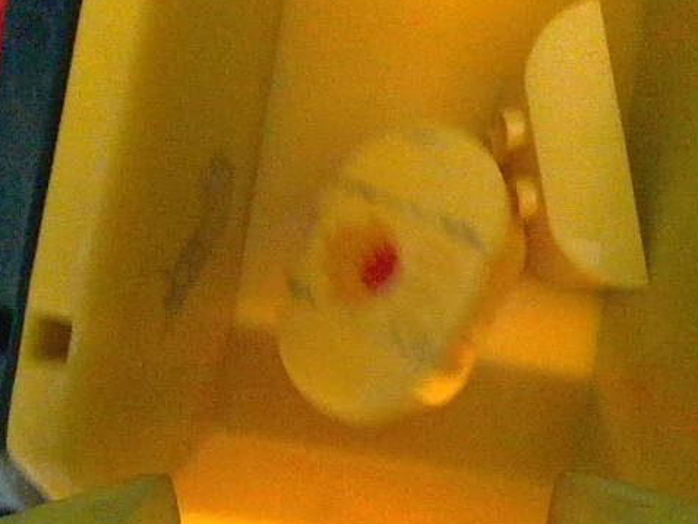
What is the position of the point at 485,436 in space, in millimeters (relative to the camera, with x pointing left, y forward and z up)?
(-37, 152, -47)

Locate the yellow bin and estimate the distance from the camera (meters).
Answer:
(120,227), 0.085 meters

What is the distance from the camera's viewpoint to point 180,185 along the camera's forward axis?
10.5cm

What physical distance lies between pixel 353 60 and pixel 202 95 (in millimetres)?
62

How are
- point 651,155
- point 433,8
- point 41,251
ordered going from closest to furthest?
point 41,251 < point 651,155 < point 433,8

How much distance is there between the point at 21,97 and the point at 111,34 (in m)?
0.016

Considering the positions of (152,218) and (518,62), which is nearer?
(152,218)

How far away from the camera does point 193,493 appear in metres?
0.119

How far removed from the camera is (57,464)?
80mm

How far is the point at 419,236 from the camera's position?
0.373 feet

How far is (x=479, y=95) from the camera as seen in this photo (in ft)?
0.515

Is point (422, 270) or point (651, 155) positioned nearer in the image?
point (422, 270)

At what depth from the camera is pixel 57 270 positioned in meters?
0.081

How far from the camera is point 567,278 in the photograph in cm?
13.7

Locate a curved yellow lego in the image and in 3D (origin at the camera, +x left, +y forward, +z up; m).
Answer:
(587, 154), at (-0.051, 0.124, 0.023)

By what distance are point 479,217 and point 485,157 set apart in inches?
0.51

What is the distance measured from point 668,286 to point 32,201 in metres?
0.121

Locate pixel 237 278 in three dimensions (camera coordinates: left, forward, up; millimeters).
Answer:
(29, 152, -5)

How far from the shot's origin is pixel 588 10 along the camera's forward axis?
0.413 feet
